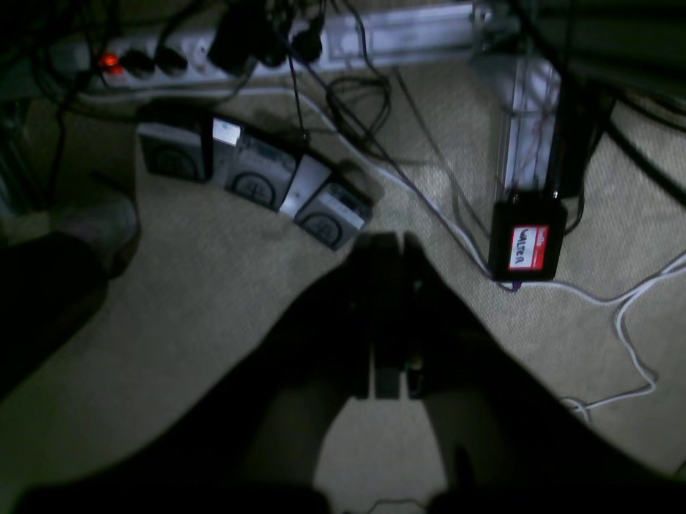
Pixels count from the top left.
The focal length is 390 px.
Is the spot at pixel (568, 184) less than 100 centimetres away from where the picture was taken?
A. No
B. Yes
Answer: B.
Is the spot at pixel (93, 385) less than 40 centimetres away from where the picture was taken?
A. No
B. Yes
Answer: A.
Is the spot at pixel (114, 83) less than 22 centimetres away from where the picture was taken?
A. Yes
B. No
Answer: B.
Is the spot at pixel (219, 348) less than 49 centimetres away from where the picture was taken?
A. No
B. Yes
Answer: A.
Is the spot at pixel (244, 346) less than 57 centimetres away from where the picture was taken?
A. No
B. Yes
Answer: A.
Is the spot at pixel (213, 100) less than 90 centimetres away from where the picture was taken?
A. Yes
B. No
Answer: A.
